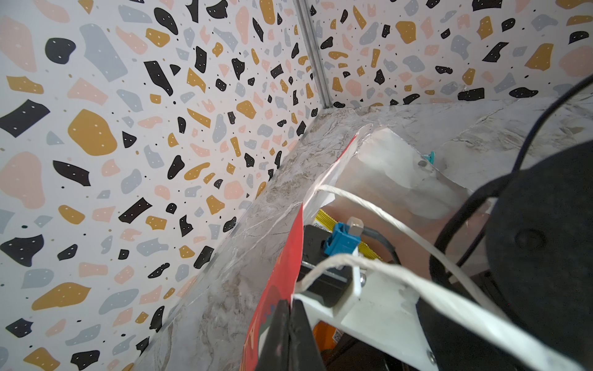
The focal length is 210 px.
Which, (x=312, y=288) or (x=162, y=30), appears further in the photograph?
(x=162, y=30)

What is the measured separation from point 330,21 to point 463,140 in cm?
47.7

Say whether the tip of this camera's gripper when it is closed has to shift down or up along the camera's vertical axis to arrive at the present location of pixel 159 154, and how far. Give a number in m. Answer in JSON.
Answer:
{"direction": "up", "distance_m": 0.123}

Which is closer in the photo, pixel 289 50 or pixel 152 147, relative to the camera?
pixel 152 147

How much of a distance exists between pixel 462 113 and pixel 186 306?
78.6 cm

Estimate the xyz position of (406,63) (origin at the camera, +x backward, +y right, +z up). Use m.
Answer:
(-0.577, 0.317, 0.338)

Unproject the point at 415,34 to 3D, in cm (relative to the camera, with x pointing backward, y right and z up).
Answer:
(-52.5, 31.1, 37.7)

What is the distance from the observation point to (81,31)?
11.98 inches

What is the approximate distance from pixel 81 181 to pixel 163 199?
12.6cm

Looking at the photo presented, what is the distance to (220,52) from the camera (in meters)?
0.47

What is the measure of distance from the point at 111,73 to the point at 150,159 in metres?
0.14

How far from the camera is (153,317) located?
0.46 meters

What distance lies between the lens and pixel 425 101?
61.4 cm

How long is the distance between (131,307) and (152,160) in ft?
0.93

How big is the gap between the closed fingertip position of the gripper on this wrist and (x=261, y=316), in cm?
3.6

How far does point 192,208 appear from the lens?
1.598 feet

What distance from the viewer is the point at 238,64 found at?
1.663 ft

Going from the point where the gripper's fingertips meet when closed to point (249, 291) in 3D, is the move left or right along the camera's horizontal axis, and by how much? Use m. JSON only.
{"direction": "left", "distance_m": 0.089}

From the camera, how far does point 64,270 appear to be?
33.4cm

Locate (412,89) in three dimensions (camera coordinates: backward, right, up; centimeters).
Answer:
(-61.3, 35.5, 28.7)

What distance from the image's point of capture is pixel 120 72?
0.35 meters

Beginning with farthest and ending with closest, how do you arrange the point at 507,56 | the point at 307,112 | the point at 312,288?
the point at 307,112
the point at 507,56
the point at 312,288

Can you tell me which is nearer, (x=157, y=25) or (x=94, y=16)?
(x=94, y=16)

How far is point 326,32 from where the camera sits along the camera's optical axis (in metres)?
0.63

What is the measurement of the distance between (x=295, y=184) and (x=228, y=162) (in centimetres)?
18.7

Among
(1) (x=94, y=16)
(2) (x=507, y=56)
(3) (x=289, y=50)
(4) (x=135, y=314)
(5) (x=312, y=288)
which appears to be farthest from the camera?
(3) (x=289, y=50)

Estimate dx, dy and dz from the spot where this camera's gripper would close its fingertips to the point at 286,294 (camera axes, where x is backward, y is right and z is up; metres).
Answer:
(-0.004, -0.003, 0.005)
